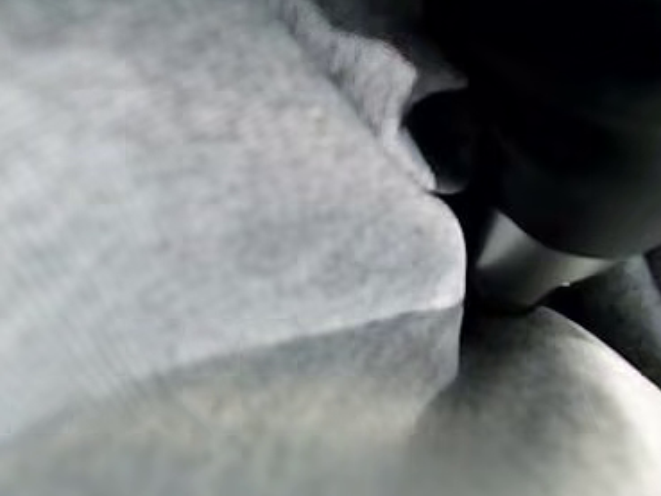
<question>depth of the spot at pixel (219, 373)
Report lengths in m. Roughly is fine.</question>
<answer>Its depth is about 0.07 metres.</answer>
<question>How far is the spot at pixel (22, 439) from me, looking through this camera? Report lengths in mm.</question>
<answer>I'd estimate 74 millimetres.</answer>
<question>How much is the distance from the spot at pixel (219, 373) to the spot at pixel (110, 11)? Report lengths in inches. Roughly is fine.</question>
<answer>Roughly 2 inches.</answer>
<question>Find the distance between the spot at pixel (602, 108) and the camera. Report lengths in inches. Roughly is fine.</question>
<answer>I'd estimate 3 inches.</answer>
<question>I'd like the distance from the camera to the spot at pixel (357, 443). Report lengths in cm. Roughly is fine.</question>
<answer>The depth is 8 centimetres.</answer>
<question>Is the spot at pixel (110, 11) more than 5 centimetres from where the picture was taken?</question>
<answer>yes</answer>
